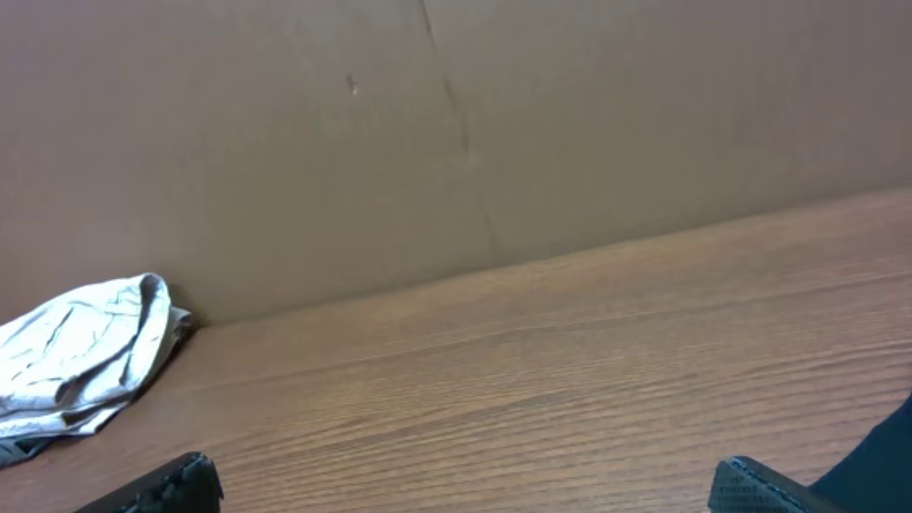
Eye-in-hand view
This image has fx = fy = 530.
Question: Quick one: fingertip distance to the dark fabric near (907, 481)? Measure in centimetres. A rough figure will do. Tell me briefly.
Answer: The fingertips are 28 cm from the dark fabric near (907, 481).

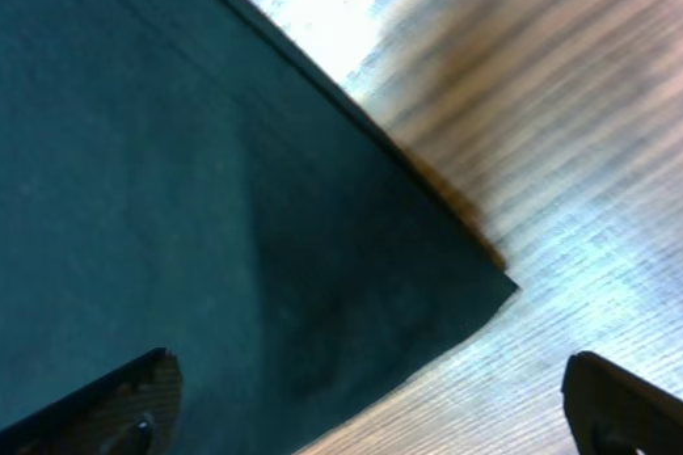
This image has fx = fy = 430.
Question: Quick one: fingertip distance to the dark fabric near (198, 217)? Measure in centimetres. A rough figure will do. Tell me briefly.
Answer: The fingertips are 8 cm from the dark fabric.

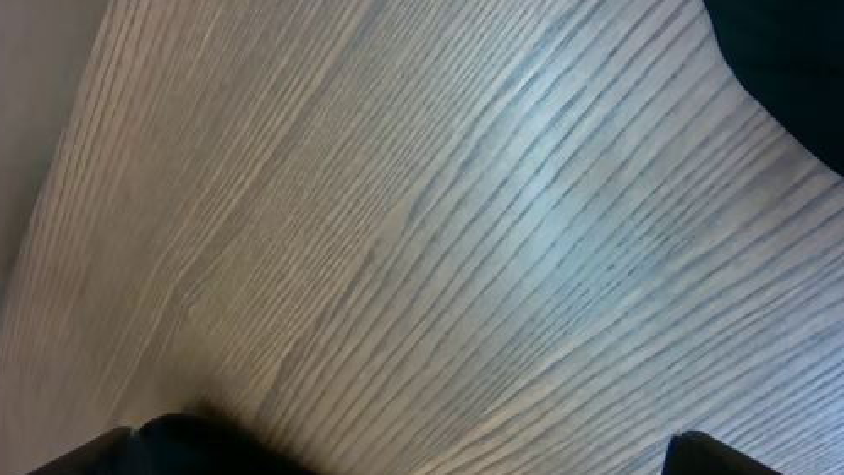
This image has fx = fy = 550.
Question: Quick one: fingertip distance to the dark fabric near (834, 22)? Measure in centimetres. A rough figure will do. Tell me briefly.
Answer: The fingertips are 25 cm from the dark fabric near (834, 22).

